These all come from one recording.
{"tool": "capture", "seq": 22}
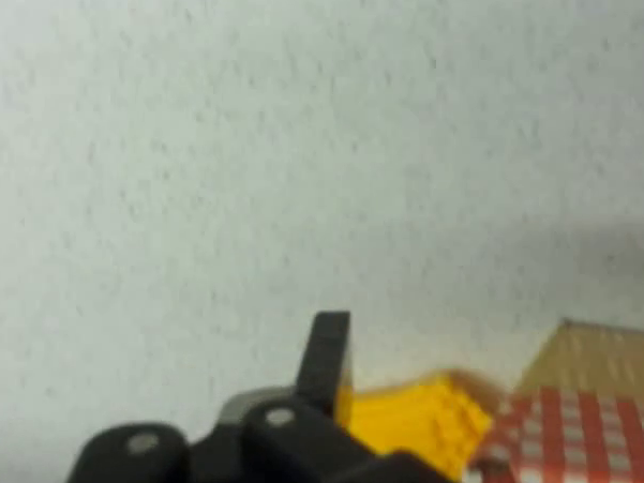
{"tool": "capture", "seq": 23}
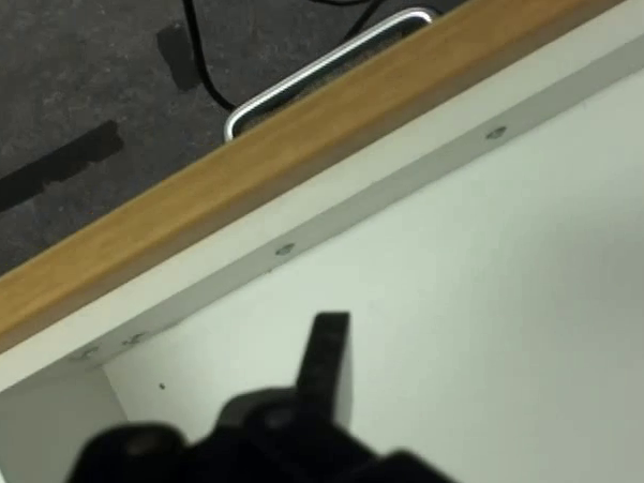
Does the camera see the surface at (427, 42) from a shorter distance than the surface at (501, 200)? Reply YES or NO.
YES.
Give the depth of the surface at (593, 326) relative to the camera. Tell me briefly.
It's roughly 33.8 centimeters from the lens.
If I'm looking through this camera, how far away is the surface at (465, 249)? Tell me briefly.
Roughly 35.0 centimeters.
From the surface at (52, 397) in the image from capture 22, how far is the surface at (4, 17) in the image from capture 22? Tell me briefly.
roughly 17.0 centimeters
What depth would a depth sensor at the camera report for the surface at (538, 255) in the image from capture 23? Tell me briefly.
Roughly 34.1 centimeters.
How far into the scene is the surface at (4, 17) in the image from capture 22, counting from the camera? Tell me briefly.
The depth is 27.9 centimeters.
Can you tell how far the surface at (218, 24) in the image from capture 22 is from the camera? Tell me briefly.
About 25.8 centimeters from the camera.
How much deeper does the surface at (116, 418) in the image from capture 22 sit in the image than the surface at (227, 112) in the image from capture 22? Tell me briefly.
8.9 centimeters farther.
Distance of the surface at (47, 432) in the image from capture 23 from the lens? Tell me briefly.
Roughly 35.0 centimeters.
